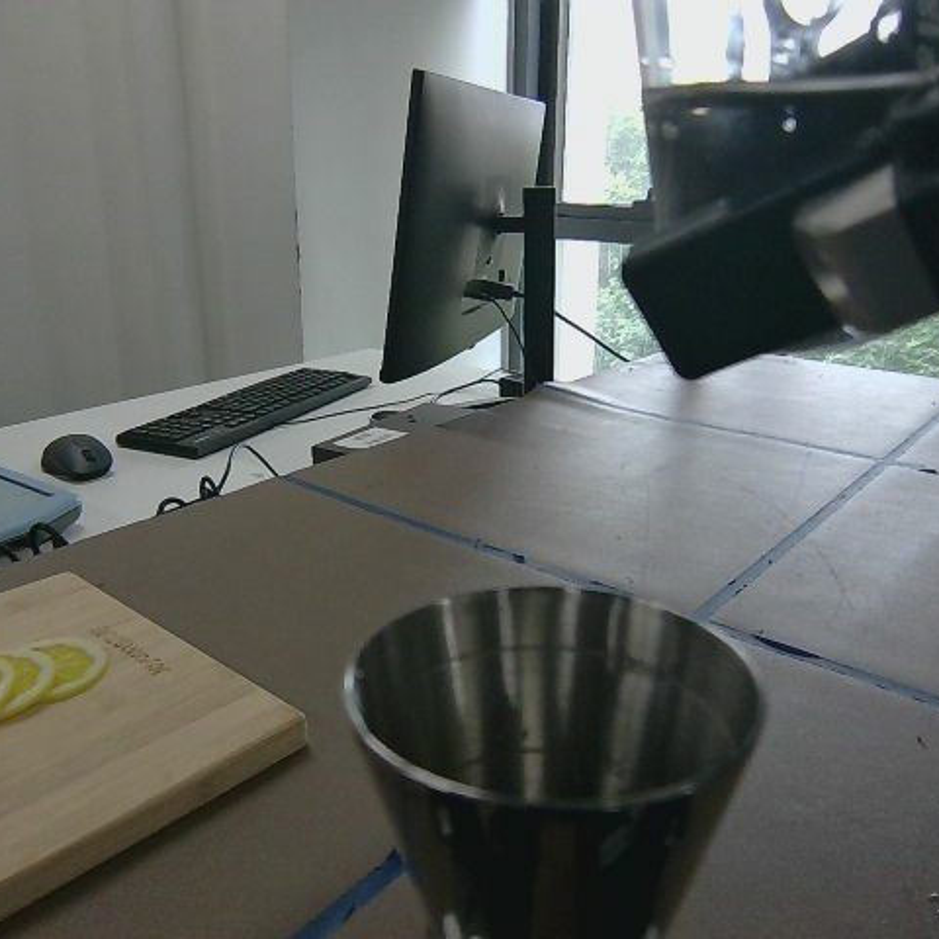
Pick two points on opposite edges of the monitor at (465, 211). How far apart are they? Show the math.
Physical span ~ 30.7 cm
Edge pixels: (450, 356), (479, 87)
Apparent span = sqrt((479 - 450)**2 + (356 - 87)**2) = 271 px
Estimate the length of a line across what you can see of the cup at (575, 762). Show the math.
Physical span ~ 6.9 cm
Edge pixels: (368, 762), (744, 762)
Apparent span = 744 - 368 = 376 px
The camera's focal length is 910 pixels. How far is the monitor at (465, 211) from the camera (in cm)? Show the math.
Depth = focal length * physical span / apparent span = 910 * 30.7 / 271 = 103.1 cm
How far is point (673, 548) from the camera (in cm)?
66.5
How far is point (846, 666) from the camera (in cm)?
51.6
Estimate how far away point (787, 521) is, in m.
0.72
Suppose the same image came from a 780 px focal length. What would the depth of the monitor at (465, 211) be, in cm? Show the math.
Depth = focal length * physical span / apparent span = 780 * 30.7 / 271 = 88.4 cm
